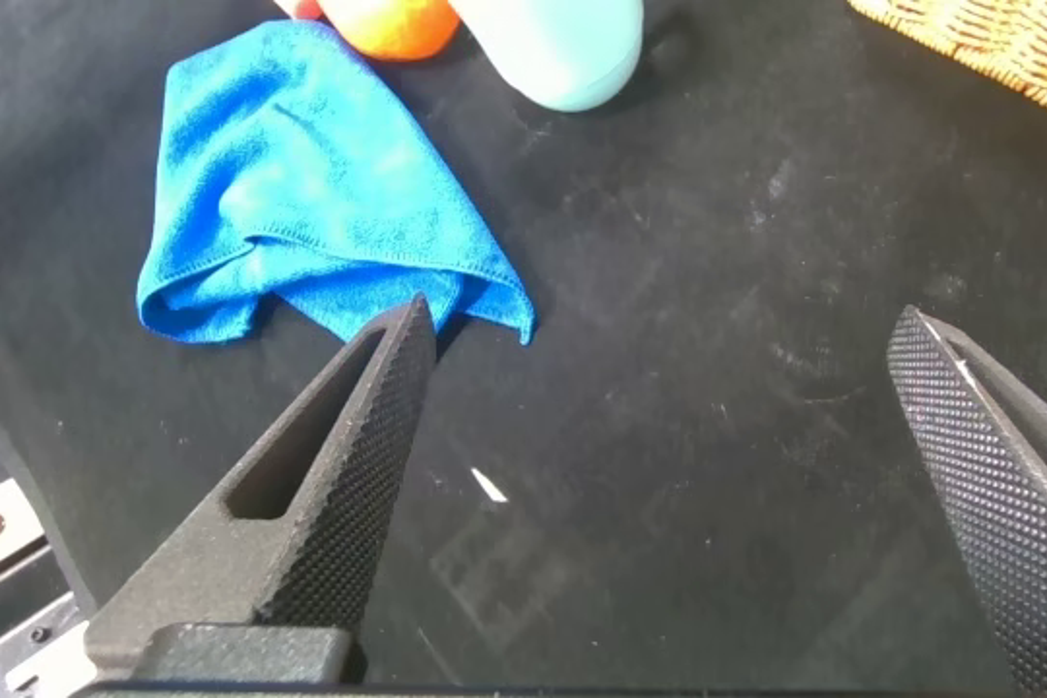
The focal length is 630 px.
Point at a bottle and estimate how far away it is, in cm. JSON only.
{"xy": [561, 45], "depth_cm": 25.6}
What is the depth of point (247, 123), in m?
0.315
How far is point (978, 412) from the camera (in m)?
0.089
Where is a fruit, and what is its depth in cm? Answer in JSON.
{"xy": [396, 30], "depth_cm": 30.7}
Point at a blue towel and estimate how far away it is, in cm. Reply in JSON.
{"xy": [315, 212], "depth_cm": 29.1}
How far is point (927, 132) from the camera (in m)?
0.259
